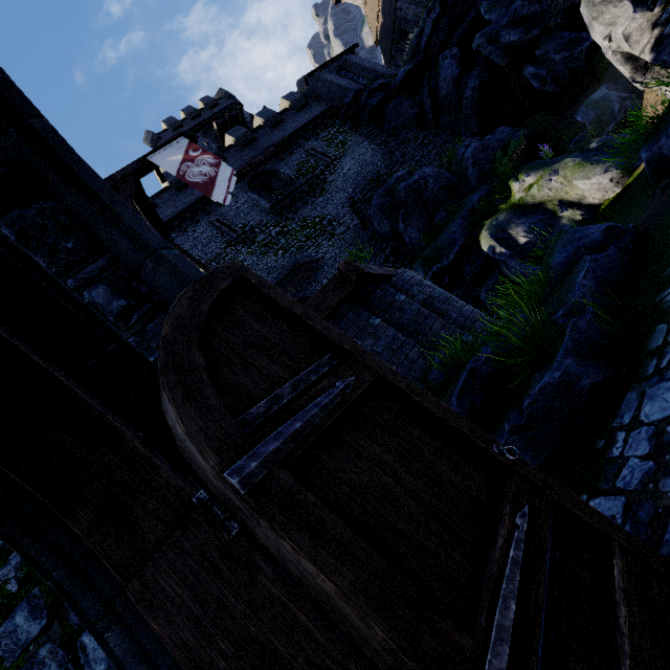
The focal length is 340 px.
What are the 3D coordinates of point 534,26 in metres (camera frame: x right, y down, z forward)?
(10.40, -16.08, 17.47)

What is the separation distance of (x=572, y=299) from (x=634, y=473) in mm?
2391

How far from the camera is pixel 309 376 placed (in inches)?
84.7

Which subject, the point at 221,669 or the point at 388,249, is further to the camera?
the point at 388,249

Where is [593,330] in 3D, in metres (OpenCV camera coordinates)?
(2.87, -0.05, 3.72)

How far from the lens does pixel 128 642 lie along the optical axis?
1501 mm

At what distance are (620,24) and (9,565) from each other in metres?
11.7

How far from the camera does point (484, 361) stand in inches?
165

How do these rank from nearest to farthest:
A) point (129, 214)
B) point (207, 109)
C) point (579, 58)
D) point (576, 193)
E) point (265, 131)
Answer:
point (129, 214) < point (576, 193) < point (579, 58) < point (265, 131) < point (207, 109)

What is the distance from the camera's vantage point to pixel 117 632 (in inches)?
59.7

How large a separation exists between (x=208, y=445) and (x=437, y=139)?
28179 millimetres

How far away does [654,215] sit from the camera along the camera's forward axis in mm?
4996

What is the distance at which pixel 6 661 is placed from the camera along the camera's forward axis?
7.13 ft

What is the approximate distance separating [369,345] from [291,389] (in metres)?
3.99

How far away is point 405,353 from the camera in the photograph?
229 inches

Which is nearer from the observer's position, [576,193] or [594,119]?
[576,193]

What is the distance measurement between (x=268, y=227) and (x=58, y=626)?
69.4 feet

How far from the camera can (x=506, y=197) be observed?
12.8m

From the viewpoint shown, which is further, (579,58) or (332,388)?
(579,58)

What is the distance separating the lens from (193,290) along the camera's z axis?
93.0 inches

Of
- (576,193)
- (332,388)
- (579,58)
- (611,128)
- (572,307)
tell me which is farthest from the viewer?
(579,58)

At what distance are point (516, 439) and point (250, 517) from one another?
3.26 meters

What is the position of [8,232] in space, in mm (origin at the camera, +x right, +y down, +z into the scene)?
(-3107, -972, 3191)
